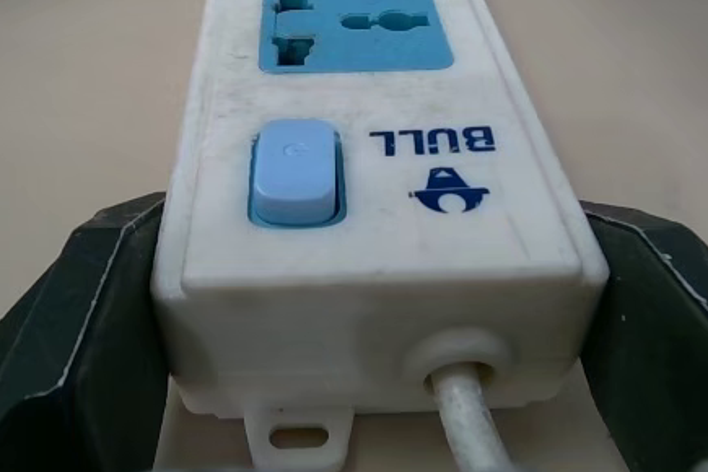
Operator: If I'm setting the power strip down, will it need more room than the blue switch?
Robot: Yes
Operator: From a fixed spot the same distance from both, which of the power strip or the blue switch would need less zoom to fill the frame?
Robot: The power strip
